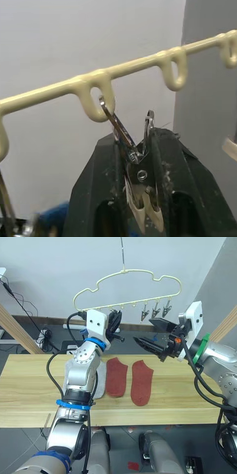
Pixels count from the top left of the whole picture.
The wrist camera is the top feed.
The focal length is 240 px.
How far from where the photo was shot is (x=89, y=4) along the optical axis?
0.732 m

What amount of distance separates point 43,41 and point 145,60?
672mm

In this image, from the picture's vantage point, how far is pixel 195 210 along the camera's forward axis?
0.060m

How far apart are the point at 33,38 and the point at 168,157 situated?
716 mm

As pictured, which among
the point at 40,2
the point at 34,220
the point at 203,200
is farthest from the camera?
the point at 40,2

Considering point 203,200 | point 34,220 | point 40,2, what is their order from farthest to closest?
point 40,2 → point 34,220 → point 203,200

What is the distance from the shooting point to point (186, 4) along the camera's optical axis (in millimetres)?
877

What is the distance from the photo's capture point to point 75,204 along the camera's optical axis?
66 mm

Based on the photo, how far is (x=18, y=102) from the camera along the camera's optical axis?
8.6 centimetres

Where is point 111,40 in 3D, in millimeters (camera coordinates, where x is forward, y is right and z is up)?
(799, -22, 258)

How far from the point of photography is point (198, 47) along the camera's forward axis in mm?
130

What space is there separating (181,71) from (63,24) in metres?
0.677

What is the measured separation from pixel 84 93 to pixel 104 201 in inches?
1.63

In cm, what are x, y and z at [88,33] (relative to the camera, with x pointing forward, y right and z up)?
(75.9, -9.6, 26.5)

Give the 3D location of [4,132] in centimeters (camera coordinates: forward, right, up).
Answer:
(8.9, -4.3, -0.5)

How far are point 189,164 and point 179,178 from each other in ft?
0.034

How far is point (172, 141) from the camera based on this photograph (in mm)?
86

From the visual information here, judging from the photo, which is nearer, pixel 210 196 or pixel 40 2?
pixel 210 196

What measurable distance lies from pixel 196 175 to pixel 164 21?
873mm

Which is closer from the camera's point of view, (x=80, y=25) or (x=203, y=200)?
(x=203, y=200)

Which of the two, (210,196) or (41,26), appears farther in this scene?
(41,26)

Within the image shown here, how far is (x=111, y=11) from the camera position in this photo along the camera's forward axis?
0.768 metres

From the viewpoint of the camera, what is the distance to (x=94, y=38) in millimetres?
772
